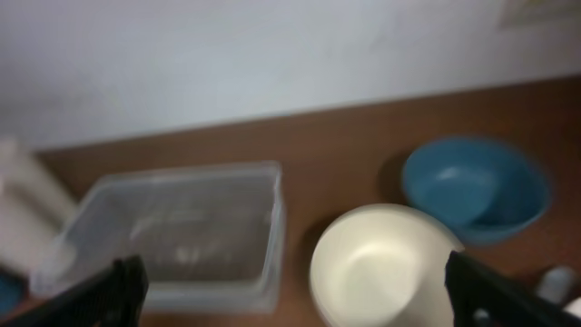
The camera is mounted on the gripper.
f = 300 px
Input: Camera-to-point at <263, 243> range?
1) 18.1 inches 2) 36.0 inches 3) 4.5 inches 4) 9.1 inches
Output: 1
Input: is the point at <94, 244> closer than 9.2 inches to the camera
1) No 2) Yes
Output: 1
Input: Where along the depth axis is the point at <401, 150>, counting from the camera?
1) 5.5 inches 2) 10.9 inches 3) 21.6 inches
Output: 3
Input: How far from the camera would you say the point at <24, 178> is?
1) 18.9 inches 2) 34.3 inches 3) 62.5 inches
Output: 1
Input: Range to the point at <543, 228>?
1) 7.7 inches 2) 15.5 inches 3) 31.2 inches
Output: 2
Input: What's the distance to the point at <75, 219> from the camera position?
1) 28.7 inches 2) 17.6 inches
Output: 2
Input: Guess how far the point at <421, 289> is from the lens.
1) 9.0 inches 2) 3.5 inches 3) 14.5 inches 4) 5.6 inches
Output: 3
